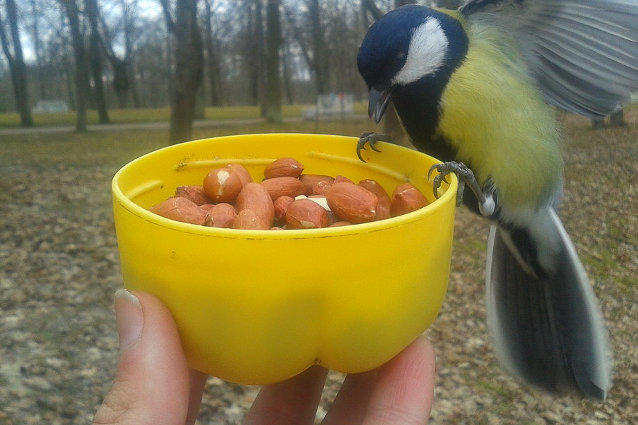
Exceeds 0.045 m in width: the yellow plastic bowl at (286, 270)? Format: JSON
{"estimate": true}
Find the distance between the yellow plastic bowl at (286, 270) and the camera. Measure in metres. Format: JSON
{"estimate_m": 0.169}
